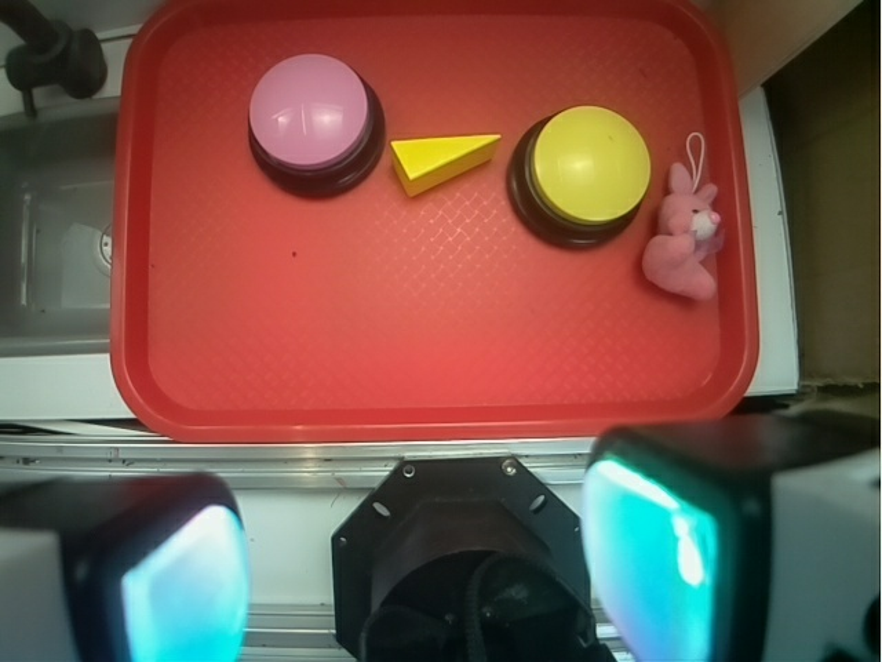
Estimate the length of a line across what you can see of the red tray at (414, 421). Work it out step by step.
Real size ≈ 40.6 cm
Edge pixels: (115, 221), (749, 221)
Size in pixels = 749 - 115 = 634 px
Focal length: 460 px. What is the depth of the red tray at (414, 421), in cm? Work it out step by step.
Distance from the camera = focal length * real size / size in pixels = 460 * 40.6 / 634 = 29.5 cm
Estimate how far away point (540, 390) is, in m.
0.290
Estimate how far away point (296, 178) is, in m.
0.277
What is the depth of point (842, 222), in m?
0.269
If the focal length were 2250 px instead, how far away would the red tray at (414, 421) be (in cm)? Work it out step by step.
Distance from the camera = focal length * real size / size in pixels = 2250 * 40.6 / 634 = 144.1 cm
